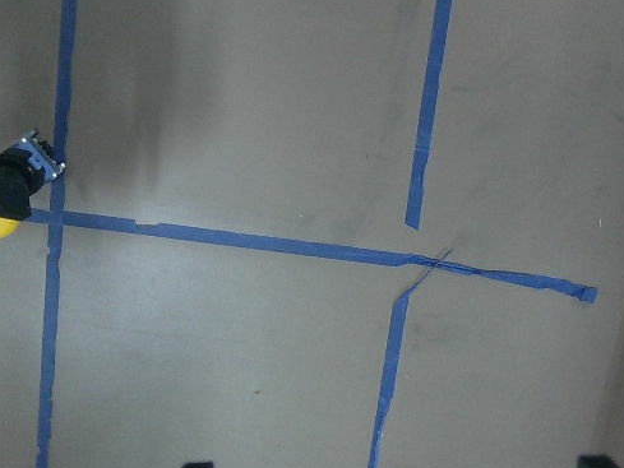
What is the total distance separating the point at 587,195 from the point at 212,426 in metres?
0.314

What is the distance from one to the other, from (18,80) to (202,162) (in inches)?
5.25

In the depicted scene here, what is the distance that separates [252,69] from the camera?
15.92 inches

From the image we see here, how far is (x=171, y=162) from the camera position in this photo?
1.362 feet

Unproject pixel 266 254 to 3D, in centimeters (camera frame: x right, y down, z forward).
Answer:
(-3.2, 1.4, 41.9)

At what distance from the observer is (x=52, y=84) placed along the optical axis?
0.414 meters

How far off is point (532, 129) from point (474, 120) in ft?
0.132

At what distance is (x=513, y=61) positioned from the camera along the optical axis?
392mm

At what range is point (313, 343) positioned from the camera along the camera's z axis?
42.4 cm

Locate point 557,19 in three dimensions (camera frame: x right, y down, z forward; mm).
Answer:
(161, -142, 388)

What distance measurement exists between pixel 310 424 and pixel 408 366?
0.084m

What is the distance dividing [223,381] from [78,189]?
169mm

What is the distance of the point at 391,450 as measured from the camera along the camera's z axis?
430 mm

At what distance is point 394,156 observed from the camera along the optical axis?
0.405 metres

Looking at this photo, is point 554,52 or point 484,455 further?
point 484,455

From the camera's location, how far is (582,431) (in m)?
0.419

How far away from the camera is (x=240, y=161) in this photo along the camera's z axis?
41.2 centimetres

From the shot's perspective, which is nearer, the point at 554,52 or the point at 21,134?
the point at 554,52

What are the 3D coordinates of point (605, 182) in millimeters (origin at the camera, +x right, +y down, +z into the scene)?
(201, -35, 398)

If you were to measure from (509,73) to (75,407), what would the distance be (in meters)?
0.388
